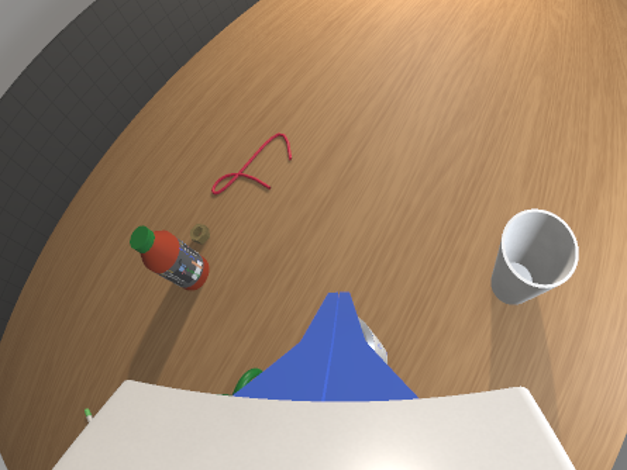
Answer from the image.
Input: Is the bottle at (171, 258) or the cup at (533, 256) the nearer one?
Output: cup
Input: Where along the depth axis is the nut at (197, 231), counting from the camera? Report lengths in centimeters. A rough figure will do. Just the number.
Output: 48
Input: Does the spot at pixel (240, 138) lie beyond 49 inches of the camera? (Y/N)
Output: N
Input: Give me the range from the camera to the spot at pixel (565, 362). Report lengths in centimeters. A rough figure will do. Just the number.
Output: 27
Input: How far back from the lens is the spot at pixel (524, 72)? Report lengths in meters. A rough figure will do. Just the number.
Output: 0.46
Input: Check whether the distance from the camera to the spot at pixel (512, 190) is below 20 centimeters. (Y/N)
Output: N
